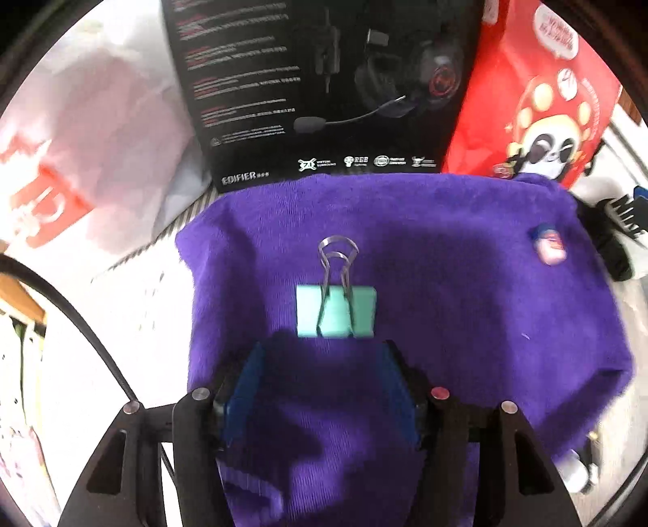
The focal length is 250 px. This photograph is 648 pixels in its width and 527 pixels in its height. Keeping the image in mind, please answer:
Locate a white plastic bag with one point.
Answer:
(81, 142)

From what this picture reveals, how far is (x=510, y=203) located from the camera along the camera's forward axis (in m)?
0.16

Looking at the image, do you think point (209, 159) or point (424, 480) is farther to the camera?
point (209, 159)

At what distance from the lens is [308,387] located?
0.408ft

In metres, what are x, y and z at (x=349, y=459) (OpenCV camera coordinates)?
(0.015, 0.094, 0.106)

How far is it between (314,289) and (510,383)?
142 mm

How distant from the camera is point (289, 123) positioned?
0.485 ft

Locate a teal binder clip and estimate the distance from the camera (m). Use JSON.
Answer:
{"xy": [335, 309], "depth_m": 0.128}

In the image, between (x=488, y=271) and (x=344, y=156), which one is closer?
(x=488, y=271)

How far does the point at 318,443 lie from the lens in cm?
11.1

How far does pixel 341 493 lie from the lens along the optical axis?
0.313 ft

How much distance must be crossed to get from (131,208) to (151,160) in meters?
0.04

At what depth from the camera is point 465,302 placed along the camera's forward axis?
14.3 cm

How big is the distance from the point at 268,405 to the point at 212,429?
0.06m

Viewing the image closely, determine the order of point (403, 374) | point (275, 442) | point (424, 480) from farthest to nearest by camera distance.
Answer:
point (275, 442), point (403, 374), point (424, 480)

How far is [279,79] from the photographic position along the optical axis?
0.12 metres

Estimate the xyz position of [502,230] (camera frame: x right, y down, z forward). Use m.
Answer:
(0.157, -0.044, 0.168)

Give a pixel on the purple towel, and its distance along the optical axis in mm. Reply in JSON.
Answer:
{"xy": [446, 291], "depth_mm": 147}

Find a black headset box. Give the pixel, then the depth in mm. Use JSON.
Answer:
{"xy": [324, 81], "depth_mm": 122}

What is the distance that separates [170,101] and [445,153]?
22.4 centimetres

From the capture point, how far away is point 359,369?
5.04 inches
